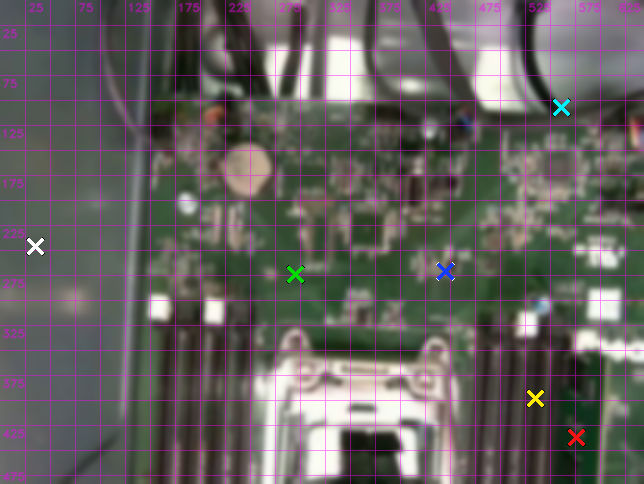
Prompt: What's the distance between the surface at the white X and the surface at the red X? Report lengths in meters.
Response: 0.188 m

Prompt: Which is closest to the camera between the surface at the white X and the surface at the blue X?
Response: the surface at the white X

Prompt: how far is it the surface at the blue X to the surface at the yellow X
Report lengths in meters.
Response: 0.061 m

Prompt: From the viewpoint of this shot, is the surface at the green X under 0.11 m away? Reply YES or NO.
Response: NO

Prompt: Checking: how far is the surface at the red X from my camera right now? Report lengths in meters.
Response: 0.175 m

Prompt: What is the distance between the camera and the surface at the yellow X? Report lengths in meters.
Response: 0.190 m

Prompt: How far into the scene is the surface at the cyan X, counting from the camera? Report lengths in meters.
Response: 0.196 m

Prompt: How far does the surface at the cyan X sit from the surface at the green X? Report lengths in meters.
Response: 0.127 m

